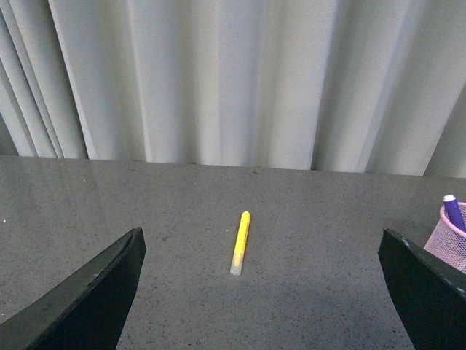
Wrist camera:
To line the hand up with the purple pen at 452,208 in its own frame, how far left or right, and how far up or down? 29.8 cm to the right, then 16.6 cm down
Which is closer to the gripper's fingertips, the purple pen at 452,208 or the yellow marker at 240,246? the yellow marker
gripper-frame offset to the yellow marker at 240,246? 0.4 cm to the right, then 24.5 cm down, then 26.1 cm forward
